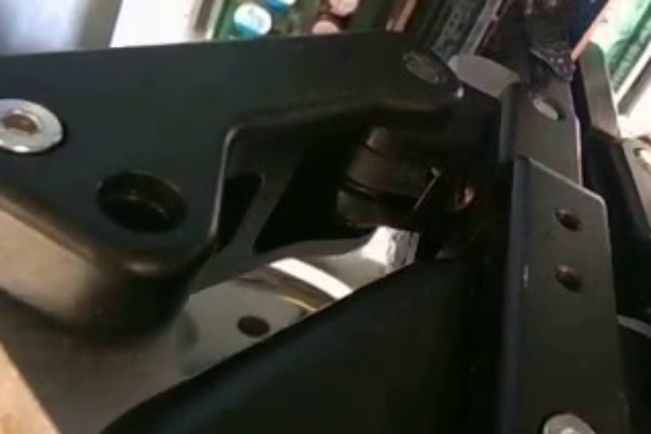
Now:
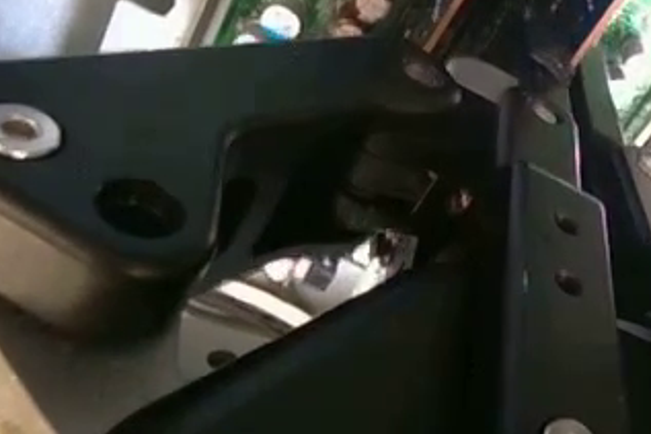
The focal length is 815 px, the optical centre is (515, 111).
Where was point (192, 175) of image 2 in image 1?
on the gripper
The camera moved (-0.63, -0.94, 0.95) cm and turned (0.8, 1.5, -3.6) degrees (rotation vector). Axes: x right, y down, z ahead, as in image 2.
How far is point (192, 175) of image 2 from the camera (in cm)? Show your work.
Match in image 1: it moves with the camera, so can't triangulate
Depth: about 7.5 cm
